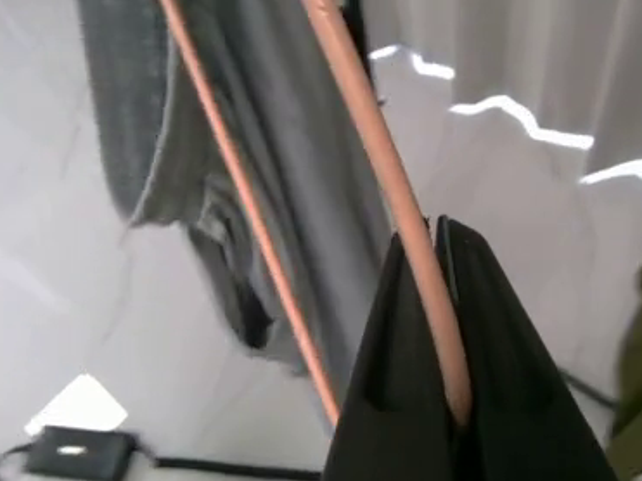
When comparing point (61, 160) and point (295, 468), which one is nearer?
point (295, 468)

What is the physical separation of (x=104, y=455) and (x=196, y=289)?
41.0 cm

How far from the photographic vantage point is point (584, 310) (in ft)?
3.71

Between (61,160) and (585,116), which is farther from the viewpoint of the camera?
(61,160)

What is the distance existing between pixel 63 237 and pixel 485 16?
1209 mm

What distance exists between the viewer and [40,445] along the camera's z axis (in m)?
1.21

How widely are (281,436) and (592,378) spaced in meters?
0.64

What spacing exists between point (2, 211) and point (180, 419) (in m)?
0.85

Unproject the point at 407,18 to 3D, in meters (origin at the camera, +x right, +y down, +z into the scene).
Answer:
(0.236, -0.604, 1.498)

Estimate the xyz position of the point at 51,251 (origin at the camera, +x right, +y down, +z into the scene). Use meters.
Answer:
(-0.692, 0.030, 1.514)

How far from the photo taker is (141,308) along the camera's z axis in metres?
1.37

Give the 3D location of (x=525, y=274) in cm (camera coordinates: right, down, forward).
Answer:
(45.9, 7.5, 120.7)

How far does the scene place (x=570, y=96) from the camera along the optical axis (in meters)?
1.27

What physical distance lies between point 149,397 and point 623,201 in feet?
3.86

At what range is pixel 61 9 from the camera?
220.4cm

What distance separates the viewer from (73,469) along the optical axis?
1.16m

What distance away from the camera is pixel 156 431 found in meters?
1.19

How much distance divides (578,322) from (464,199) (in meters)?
0.41

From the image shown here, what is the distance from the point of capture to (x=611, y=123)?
3.944 feet

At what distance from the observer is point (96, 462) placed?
45.57 inches

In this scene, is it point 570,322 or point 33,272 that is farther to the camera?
point 33,272
